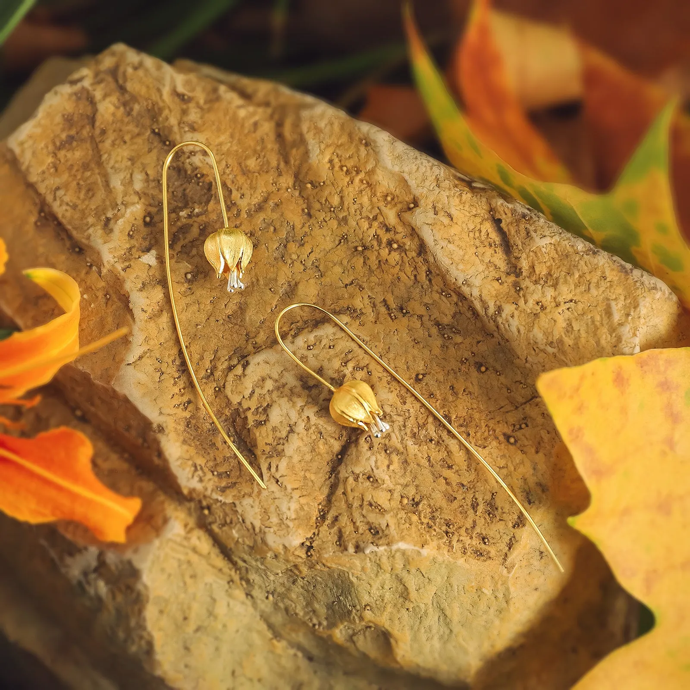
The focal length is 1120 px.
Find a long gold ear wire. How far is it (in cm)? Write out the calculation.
Location: (171, 293)
Edge pixels: (177, 147), (262, 486)
Apparent size = sqrt((262 - 177)**2 + (486 - 147)**2) = 349 px
True size ~ 5.4 cm
Depth = focal length * true size / apparent size = 1120 * 5.4 / 349 = 17.3 cm
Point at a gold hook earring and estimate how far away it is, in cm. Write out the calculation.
Location: (221, 260)
Edge pixels: (196, 141), (262, 486)
Apparent size = sqrt((262 - 196)**2 + (486 - 141)**2) = 351 px
True size ~ 5.5 cm
Depth = focal length * true size / apparent size = 1120 * 5.5 / 351 = 17.5 cm
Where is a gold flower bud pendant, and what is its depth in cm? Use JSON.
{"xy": [229, 255], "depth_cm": 17.3}
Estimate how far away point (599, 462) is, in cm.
15.7
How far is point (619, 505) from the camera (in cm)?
15.8
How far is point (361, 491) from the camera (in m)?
0.169
